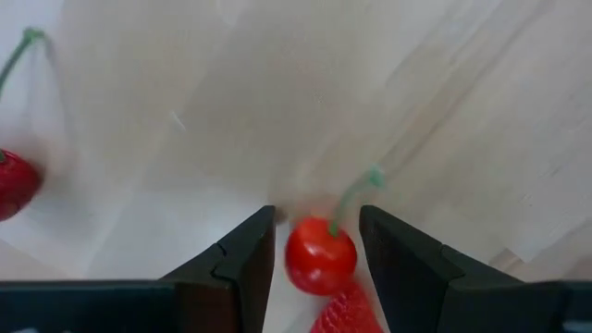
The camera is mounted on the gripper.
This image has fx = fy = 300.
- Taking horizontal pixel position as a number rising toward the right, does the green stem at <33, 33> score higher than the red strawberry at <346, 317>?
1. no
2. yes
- 1.
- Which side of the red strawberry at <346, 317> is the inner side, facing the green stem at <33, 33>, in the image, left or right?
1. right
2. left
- 2.
